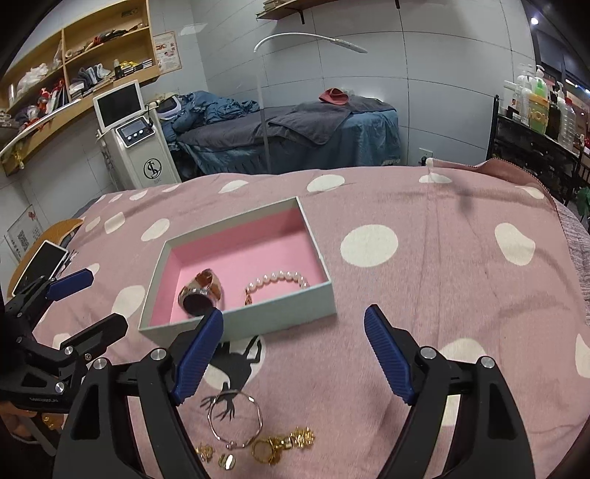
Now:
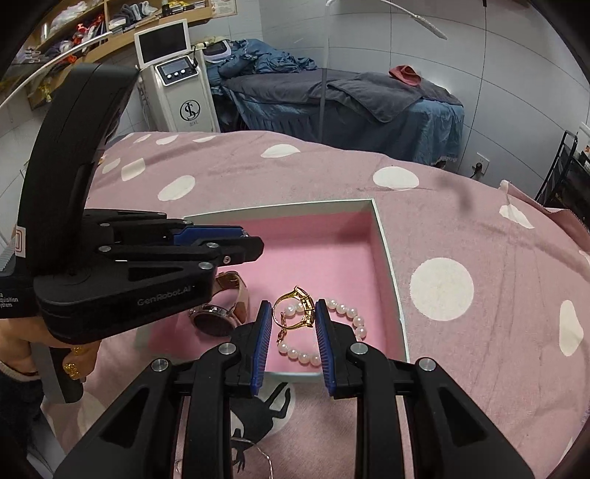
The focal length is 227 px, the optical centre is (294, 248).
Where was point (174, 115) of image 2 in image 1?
[139, 175]
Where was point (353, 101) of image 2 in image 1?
[292, 132]
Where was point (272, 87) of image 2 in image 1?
[222, 135]
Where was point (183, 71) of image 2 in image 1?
[141, 131]
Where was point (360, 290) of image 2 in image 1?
[302, 262]
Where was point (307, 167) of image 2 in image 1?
[255, 192]
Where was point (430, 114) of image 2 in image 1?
[361, 125]
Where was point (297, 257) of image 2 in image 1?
[253, 253]
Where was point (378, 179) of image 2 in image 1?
[311, 187]
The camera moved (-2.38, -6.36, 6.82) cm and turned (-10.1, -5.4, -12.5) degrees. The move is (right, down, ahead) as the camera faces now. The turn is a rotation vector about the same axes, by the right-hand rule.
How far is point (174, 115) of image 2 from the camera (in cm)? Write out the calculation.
Match in image 1: (139, 175)
Lens distortion: too large to triangulate
Depth ≈ 102.6 cm
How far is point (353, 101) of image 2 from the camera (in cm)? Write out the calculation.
Match in image 1: (292, 132)
Lens distortion: too large to triangulate
Depth ≈ 60.8 cm
